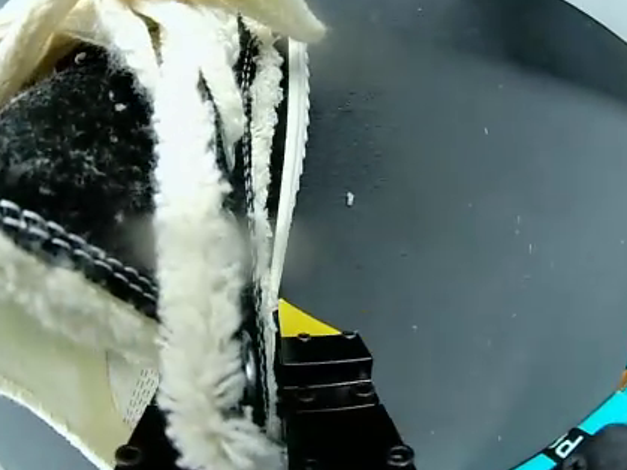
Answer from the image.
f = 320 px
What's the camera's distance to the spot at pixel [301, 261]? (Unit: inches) I'd estimate 5.2 inches.
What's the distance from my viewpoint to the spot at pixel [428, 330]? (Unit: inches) I'd estimate 5.7 inches.
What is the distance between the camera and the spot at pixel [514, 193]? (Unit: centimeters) About 14.2 centimeters from the camera.
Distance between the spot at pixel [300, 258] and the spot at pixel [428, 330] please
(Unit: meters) Just about 0.075 meters.
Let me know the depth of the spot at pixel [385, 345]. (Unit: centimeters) That's 14.2 centimeters.
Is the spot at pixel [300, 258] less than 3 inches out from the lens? No.
